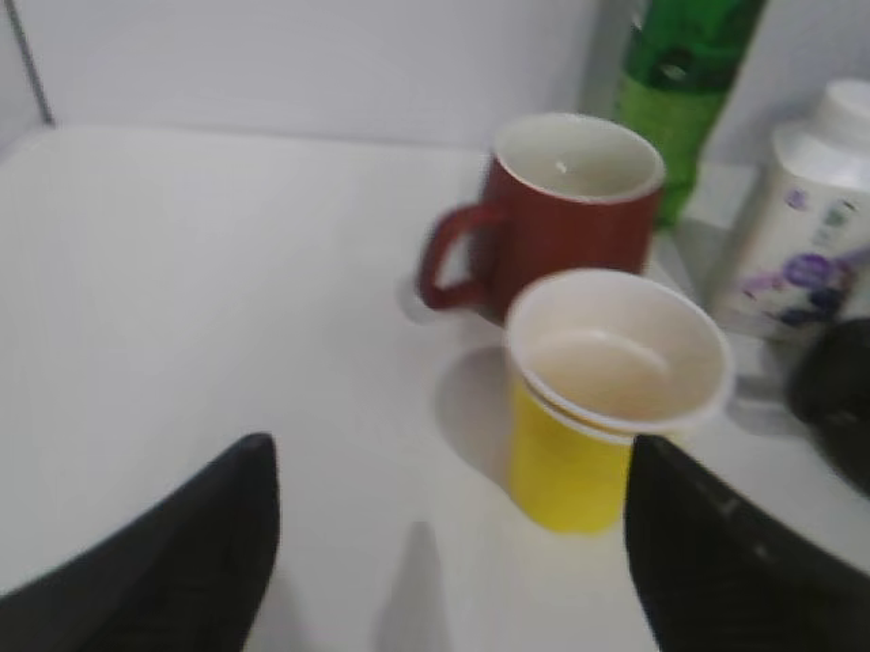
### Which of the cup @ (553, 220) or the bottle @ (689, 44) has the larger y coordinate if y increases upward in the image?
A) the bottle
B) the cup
A) the bottle

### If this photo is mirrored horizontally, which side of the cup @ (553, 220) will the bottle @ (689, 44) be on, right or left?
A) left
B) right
A) left

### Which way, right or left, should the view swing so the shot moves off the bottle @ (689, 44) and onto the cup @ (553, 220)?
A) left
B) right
A) left

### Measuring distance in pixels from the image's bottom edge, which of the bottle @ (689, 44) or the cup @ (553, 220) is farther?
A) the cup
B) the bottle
B) the bottle

